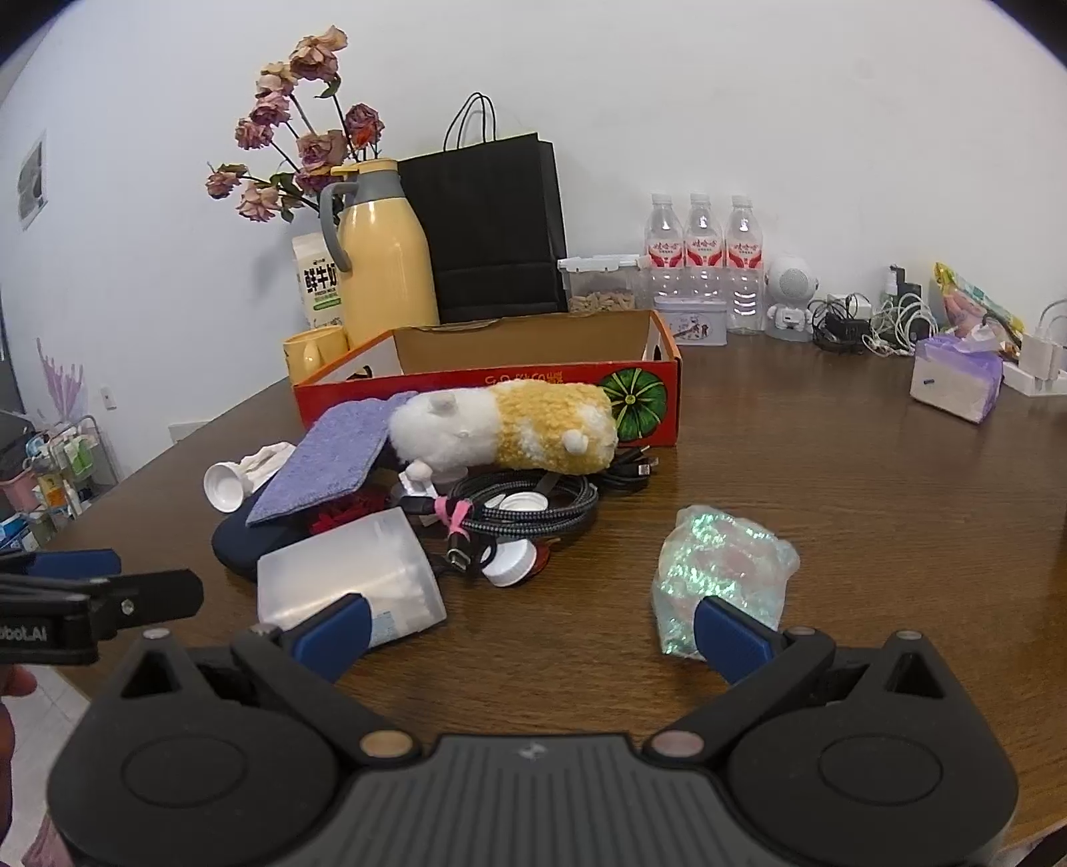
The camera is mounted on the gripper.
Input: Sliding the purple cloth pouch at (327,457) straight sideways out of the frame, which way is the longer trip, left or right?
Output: right
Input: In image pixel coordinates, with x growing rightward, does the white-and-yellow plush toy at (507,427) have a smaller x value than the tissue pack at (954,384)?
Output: yes
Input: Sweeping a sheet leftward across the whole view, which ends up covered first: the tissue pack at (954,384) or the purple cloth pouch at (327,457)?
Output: the tissue pack
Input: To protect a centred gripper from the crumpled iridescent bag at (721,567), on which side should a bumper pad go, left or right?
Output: right
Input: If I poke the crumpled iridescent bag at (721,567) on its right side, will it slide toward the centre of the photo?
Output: yes
